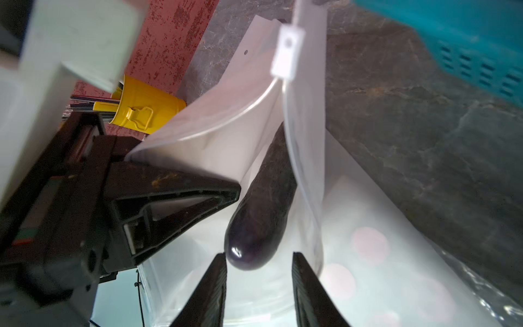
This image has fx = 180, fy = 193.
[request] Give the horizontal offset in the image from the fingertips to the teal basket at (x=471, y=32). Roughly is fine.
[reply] right 0.06 meters
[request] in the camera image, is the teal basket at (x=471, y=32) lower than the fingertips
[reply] no
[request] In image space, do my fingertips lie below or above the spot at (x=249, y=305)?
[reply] above
